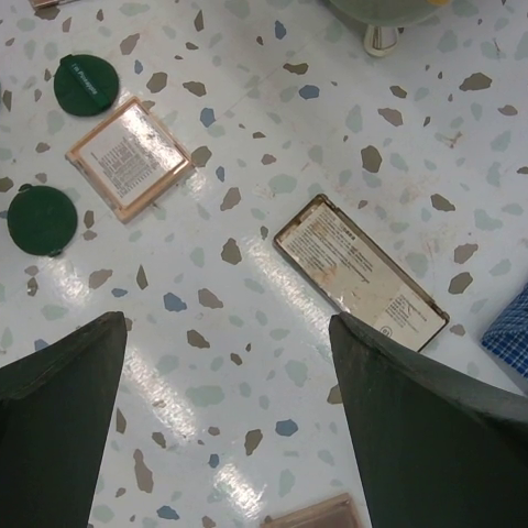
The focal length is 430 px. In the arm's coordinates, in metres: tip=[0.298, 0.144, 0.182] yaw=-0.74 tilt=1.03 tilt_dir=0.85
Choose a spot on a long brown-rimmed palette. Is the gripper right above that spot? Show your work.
Long brown-rimmed palette: pixel (359, 270)
Spot straight below the gripper: (236, 330)
Offset right in the picture ~ 0.088 m
Offset up in the picture ~ 0.042 m
Picture right, in the arm's axes = (cos(yaw), sin(yaw)) = (cos(-0.74), sin(-0.74)) = (0.738, -0.674)
Picture up, in the arm's axes = (-sin(yaw), cos(yaw)) = (0.674, 0.738)
Move = offset right * picture right + offset up * picture up = 0.088 * (0.738, -0.674) + 0.042 * (0.674, 0.738) = (0.093, -0.028) m
New position = tip + move = (0.298, 0.144) + (0.093, -0.028) = (0.391, 0.116) m
Distance to move = sqrt(0.093**2 + (-0.028)**2) = 0.097 m
Lined up (within 0.02 m)? 0.097 >= 0.02, so no
